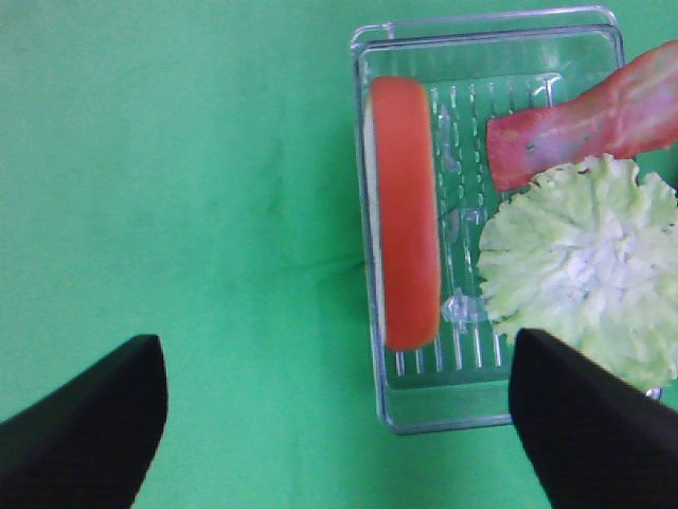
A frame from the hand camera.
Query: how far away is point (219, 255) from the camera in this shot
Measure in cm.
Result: 29.8 centimeters
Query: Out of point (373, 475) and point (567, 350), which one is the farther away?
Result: Point (373, 475)
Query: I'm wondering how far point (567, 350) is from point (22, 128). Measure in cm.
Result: 30.7 centimeters
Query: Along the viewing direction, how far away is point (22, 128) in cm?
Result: 29.9 centimeters
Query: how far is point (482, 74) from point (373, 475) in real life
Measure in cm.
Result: 23.5 centimeters
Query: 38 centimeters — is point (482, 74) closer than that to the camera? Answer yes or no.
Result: Yes
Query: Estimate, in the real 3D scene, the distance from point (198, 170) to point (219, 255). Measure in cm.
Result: 5.0 centimeters
